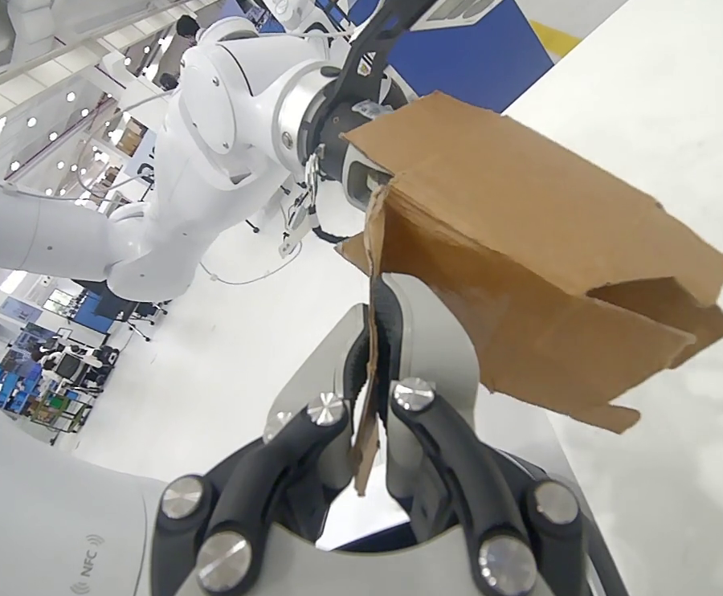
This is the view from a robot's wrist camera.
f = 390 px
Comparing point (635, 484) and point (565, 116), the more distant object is point (565, 116).
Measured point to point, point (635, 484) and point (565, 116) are 0.444 m apart.
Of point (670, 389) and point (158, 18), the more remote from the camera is point (158, 18).
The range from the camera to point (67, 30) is 4.698 m.
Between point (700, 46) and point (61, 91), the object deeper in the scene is point (61, 91).
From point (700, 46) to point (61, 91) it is 6.374 m.
